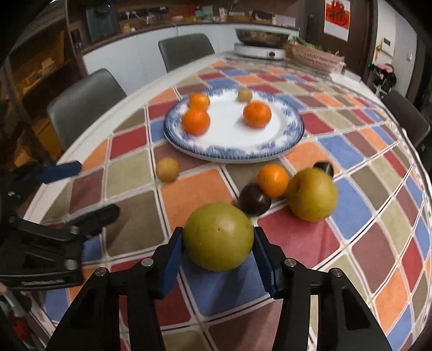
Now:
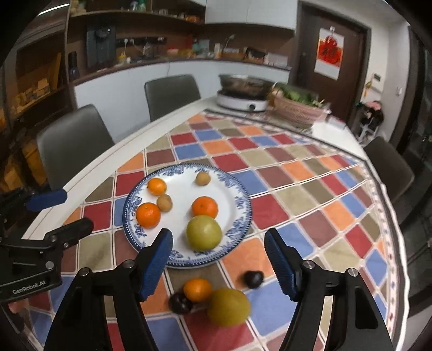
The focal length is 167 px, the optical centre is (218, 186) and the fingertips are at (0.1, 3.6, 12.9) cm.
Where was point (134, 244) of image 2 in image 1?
[181, 146]
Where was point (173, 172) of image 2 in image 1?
[212, 93]
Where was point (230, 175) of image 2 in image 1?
[271, 94]
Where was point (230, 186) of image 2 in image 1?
[274, 101]
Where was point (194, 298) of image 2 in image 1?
[271, 190]
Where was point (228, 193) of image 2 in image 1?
[274, 106]
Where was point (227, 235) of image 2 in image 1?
[285, 133]
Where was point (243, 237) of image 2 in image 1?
[300, 137]
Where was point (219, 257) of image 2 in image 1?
[284, 149]
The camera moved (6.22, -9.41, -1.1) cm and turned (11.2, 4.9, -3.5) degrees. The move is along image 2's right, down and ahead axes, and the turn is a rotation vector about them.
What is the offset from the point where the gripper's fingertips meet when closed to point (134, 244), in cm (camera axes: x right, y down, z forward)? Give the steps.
Match in image 1: (181, 146)
Lens distortion: too large to triangulate
Estimated depth ≈ 20.5 cm
Right of the camera ≈ -12.0 cm
Down from the camera ≈ 8.2 cm
From the fingertips = (right, down, depth) - fingertips = (-12.0, 8.2, 20.5) - (0.1, 3.6, 12.9) = (-12.1, 4.6, 7.6) cm
Is that point where the fingertips would close? no
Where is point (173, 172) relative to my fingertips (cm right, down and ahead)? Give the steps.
Match in image 1: (212, 93)
Lens distortion: too large to triangulate
Estimated depth ≈ 33.0 cm
Right of the camera ≈ -9.2 cm
Down from the camera ≈ -2.9 cm
From the fingertips = (right, down, depth) - fingertips = (-9.2, -2.9, 33.0) - (0.1, 3.6, 12.9) = (-9.3, -6.5, 20.1) cm
Is that point where the fingertips would close? no
